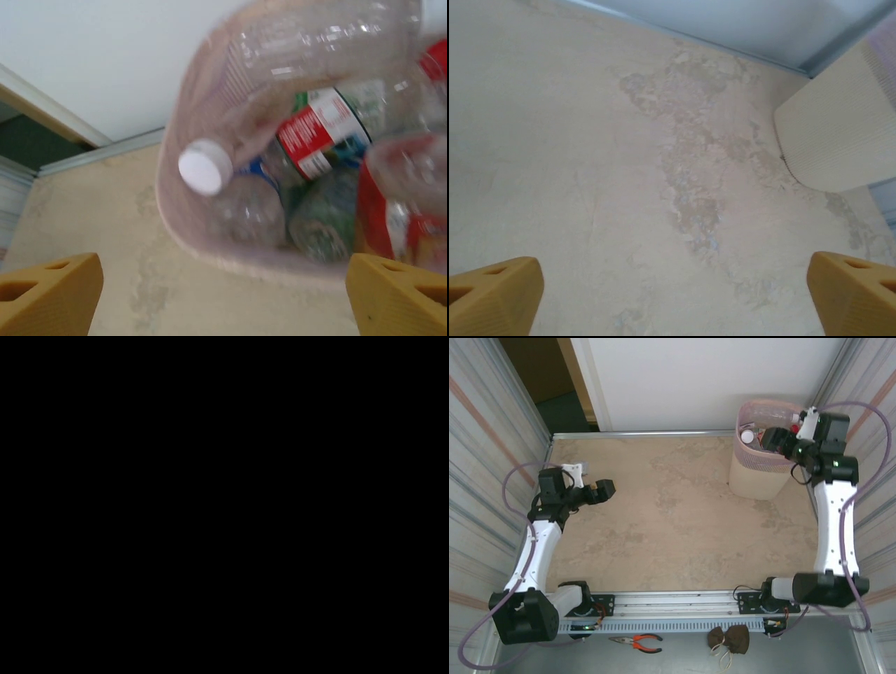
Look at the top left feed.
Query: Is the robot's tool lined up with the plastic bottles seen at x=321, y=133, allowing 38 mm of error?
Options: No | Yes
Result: No
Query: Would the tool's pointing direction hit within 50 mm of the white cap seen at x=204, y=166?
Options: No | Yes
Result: Yes
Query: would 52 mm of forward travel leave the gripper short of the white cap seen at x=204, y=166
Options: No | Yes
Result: Yes
